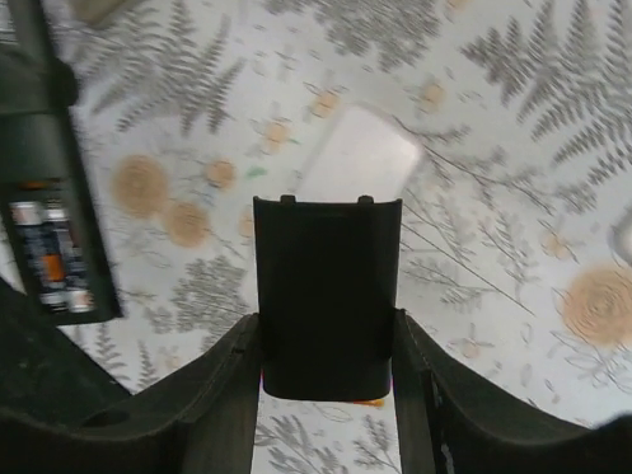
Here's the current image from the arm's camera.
From the camera, how far is the black battery cover at (326, 295)?
Options: 135 mm | 277 mm
Answer: 135 mm
How far is pixel (249, 383) from me, looking through this camera?
Options: 30 mm | 107 mm | 57 mm | 203 mm
Answer: 107 mm
How much is the distance from the black battery cover at (326, 295) to pixel (103, 449)?
Options: 56 mm | 161 mm | 95 mm | 33 mm
Answer: 95 mm
Quick one: depth of pixel (22, 355)?
Options: 354 mm | 759 mm
Answer: 354 mm
At what distance from the camera does pixel (355, 33) appear?
Options: 1233 mm | 603 mm | 295 mm
Answer: 295 mm
How far is pixel (360, 322) from me, looking through this camera?
Options: 65 mm | 137 mm
Answer: 137 mm
Say how far pixel (360, 322) is from pixel (249, 383).
Options: 41 mm | 24 mm
Answer: 41 mm
